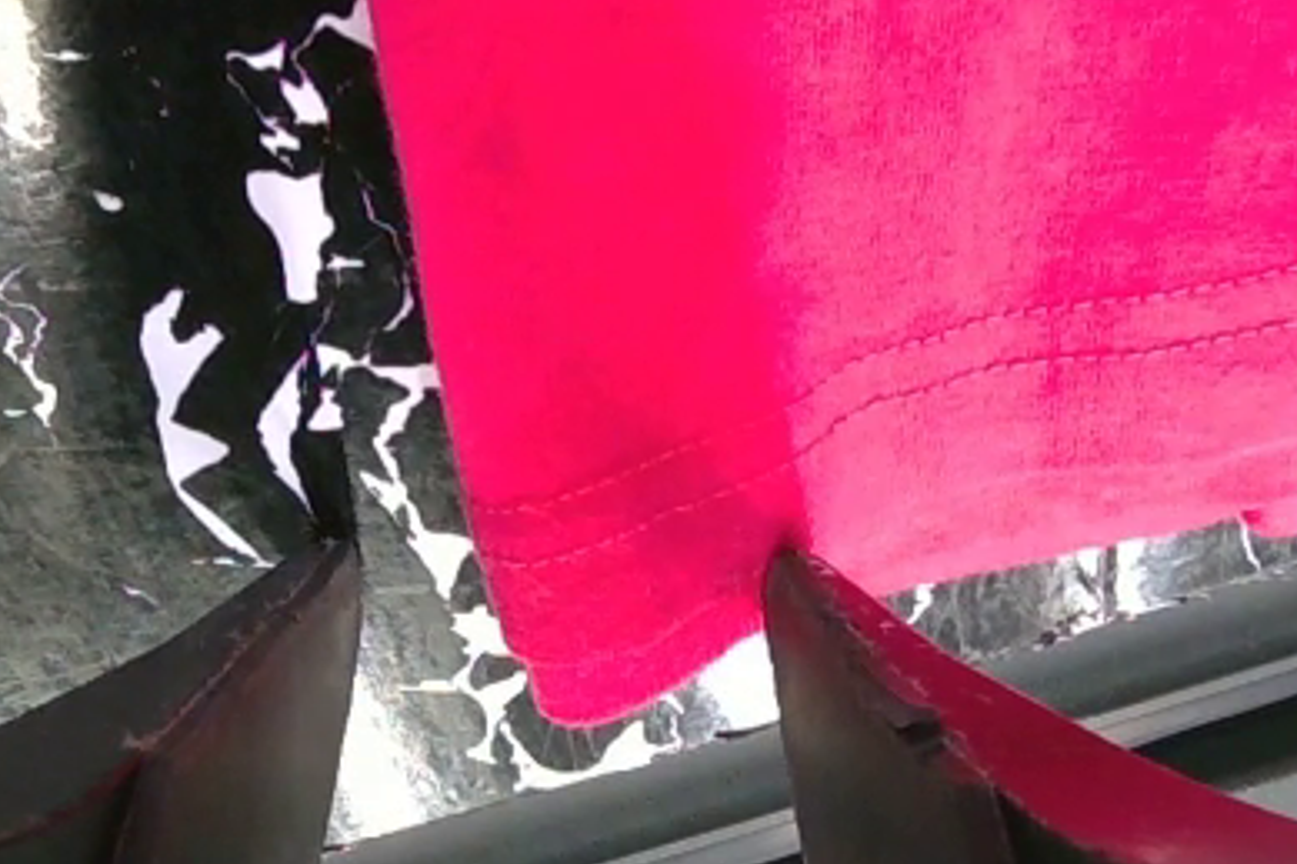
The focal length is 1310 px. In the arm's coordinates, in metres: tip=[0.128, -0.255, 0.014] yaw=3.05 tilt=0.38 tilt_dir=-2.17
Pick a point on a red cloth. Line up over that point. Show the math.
Red cloth: pixel (1008, 78)
Going straight down, the gripper lands at: (555, 591)
Error right in the image ≈ 0.045 m
Error up in the image ≈ 0.057 m
Image right, in the arm's axes = (cos(yaw), sin(yaw)) = (cos(3.05), sin(3.05)) = (-0.996, 0.091)
Image up, in the arm's axes = (-sin(yaw), cos(yaw)) = (-0.091, -0.996)
Move = error right * image right + error up * image up = 0.045 * (-0.996, 0.091) + 0.057 * (-0.091, -0.996) = (-0.050, -0.053) m
Goal = tip + move = (0.128, -0.255) + (-0.050, -0.053) = (0.078, -0.308) m
Distance to move = sqrt((-0.050)^2 + (-0.053)^2) = 0.073 m
Lined up already (within 0.02 m)? 0.073 >= 0.02, so no
